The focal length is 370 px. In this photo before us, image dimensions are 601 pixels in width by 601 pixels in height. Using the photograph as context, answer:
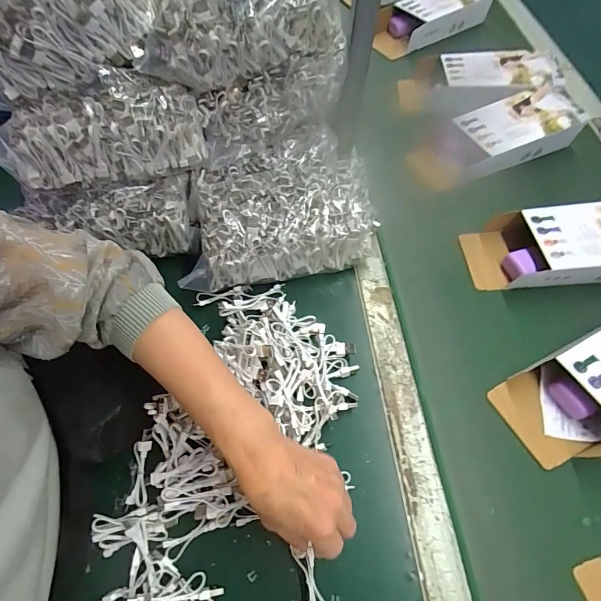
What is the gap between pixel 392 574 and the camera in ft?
1.145

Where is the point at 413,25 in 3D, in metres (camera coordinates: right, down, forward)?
(0.227, -0.560, 0.798)

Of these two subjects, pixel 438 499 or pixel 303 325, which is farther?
pixel 303 325

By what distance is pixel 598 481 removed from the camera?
400mm

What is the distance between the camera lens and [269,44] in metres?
0.426

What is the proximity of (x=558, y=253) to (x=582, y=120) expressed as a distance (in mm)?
274

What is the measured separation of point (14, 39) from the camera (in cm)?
36.9

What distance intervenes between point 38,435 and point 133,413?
0.106 meters

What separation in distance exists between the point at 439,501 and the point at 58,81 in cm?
61.4

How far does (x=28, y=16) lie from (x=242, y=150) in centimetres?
25.3

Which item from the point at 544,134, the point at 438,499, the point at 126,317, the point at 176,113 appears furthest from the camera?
the point at 544,134

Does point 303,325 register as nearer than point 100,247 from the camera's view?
No

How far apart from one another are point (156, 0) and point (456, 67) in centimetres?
51.9

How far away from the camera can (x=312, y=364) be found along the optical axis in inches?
16.75

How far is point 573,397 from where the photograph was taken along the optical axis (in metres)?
0.427

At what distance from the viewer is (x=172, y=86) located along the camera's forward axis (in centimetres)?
42.3

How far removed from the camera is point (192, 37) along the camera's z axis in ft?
1.288

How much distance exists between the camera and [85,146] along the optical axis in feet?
1.350

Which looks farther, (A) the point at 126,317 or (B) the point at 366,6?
(B) the point at 366,6

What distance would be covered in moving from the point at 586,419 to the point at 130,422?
49.3cm

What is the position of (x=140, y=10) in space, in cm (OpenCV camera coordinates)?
(-17.2, -30.8, 39.5)

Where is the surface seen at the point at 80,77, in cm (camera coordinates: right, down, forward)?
(-25.2, -25.3, 41.5)

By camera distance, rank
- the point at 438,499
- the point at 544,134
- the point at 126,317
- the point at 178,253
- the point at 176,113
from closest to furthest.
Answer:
the point at 126,317, the point at 438,499, the point at 176,113, the point at 178,253, the point at 544,134
